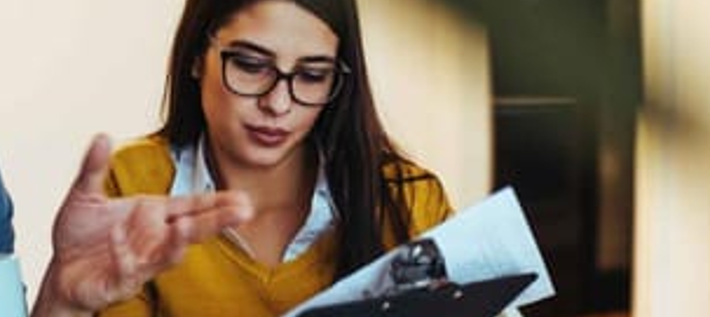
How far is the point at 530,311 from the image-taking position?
15.9ft

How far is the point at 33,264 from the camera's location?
1.42 m

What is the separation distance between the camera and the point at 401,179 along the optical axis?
55.2 inches

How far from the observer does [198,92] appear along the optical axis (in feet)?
5.01

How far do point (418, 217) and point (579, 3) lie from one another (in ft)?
4.10

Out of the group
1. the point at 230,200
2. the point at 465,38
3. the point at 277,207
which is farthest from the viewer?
the point at 277,207

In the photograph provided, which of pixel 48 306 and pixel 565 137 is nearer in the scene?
pixel 565 137

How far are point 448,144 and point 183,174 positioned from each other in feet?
3.91

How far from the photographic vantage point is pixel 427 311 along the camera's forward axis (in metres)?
1.02

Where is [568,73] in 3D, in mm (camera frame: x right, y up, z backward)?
(34, 13, -261)

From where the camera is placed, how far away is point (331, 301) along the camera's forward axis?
1.02 metres

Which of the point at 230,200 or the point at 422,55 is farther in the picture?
the point at 230,200

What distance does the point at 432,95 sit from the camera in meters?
0.27

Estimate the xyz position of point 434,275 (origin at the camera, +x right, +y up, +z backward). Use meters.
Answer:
(0.05, -0.08, -1.09)

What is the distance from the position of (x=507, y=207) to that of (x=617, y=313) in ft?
14.1

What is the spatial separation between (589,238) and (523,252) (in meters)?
4.08

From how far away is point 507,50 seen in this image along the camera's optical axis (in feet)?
0.84

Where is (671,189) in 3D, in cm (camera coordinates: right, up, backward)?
(5, -1, -27)

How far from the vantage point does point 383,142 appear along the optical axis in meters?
1.42

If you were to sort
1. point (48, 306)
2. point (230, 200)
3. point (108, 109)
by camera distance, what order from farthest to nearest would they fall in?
1. point (48, 306)
2. point (230, 200)
3. point (108, 109)

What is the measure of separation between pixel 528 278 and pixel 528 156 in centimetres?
78

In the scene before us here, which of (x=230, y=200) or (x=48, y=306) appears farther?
(x=48, y=306)

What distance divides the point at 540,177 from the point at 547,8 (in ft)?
0.15
